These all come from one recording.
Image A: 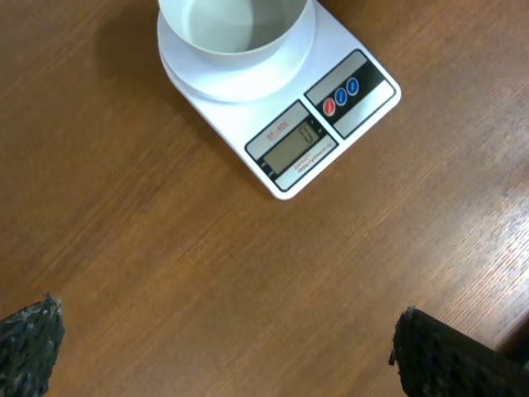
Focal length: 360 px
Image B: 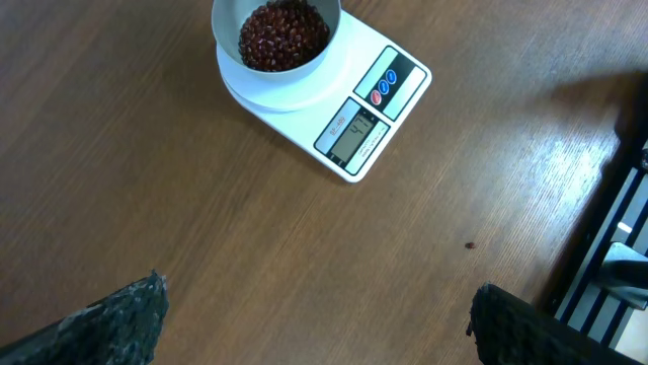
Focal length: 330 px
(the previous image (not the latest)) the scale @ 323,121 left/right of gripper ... Right
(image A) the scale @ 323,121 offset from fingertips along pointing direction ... 251 mm
